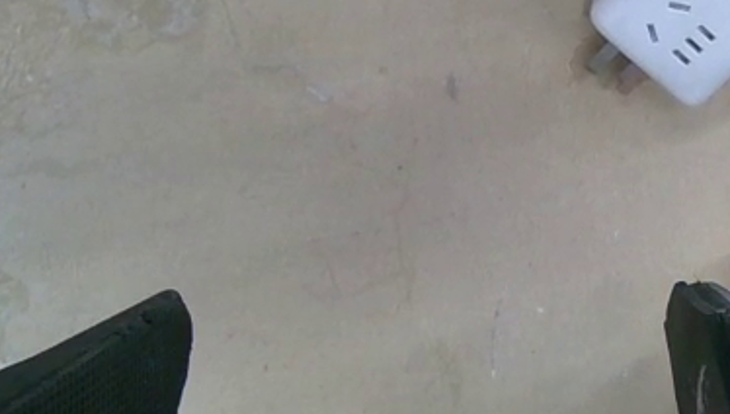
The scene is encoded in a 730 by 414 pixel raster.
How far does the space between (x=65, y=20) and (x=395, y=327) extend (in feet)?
0.53

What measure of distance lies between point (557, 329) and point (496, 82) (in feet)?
0.33

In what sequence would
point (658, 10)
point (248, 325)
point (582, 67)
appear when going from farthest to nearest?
point (582, 67), point (248, 325), point (658, 10)

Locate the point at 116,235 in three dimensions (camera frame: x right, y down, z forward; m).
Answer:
(-0.084, 0.009, 0.306)

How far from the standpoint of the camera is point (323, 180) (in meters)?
0.32

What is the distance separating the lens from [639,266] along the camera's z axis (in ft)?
1.11

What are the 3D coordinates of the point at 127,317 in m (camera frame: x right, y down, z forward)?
(-0.034, 0.016, 0.131)

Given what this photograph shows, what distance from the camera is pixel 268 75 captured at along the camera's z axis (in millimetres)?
318

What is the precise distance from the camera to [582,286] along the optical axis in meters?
0.33

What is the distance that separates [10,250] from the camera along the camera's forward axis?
0.984ft

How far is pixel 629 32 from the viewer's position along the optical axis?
0.30 m

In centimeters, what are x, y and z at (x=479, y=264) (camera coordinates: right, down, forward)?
(4.5, 2.2, 32.7)

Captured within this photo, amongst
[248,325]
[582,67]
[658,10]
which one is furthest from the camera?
[582,67]

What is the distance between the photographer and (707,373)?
123 mm

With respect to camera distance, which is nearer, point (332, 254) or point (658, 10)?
point (658, 10)

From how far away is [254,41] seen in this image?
318 millimetres

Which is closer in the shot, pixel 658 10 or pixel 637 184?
pixel 658 10

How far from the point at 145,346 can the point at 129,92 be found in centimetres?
20.0

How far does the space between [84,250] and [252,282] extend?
57mm

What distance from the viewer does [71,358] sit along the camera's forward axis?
11.4cm

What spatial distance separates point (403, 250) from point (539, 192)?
0.200 feet

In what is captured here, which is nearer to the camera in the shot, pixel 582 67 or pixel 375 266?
pixel 375 266

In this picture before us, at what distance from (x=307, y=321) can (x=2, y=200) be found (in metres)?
0.11
